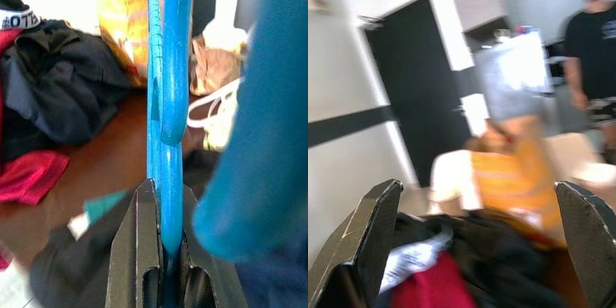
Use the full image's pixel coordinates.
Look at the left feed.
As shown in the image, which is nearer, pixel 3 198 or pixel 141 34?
pixel 3 198

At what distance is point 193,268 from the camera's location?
6.3 cm

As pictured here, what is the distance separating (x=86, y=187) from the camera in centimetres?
39.1

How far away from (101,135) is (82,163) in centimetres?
8.3

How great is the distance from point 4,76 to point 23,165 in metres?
0.148

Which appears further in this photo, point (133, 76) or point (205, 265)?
point (133, 76)

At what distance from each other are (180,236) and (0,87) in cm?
42.9

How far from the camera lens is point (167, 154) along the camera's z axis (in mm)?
69

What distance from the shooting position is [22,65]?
41.8cm

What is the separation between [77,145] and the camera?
47.2 centimetres

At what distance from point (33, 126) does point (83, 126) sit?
0.293ft

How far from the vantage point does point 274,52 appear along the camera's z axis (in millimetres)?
33

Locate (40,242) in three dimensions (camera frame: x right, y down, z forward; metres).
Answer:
(-0.146, 0.113, 0.319)

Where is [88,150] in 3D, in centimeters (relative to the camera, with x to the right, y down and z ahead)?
(-12.1, -0.8, 46.2)

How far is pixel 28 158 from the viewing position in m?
0.408

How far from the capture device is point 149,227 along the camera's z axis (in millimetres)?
72

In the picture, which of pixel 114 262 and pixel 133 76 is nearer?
pixel 114 262
